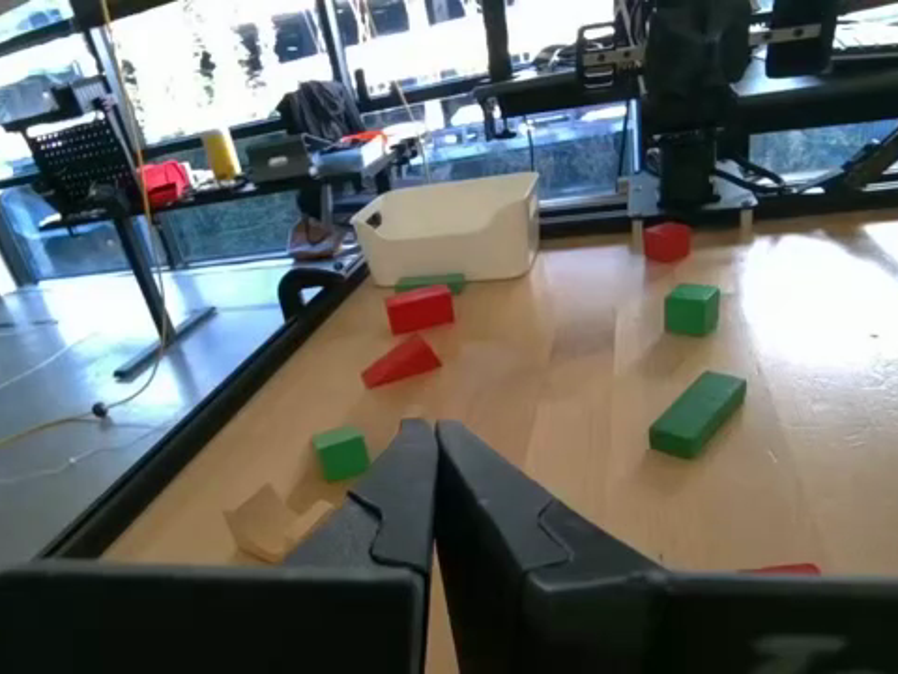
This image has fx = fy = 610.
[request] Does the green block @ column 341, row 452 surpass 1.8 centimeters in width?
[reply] Yep.
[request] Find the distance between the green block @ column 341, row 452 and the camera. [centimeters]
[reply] Looks like 39.1 centimeters.
